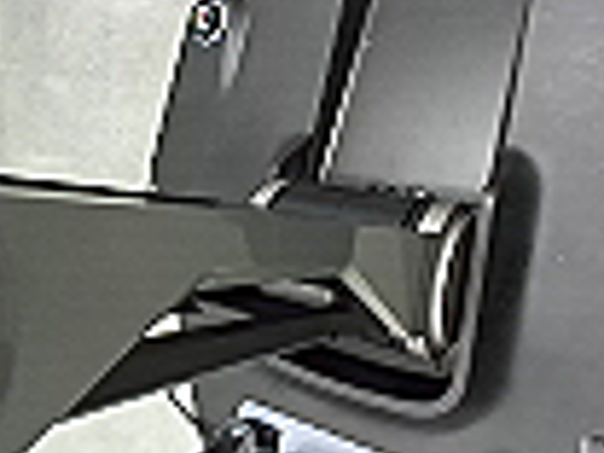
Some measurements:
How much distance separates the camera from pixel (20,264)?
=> 16.2 cm.
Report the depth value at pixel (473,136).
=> 46.8 cm.
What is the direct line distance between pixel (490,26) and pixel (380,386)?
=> 35.4 cm.
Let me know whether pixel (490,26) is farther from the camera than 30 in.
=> No.
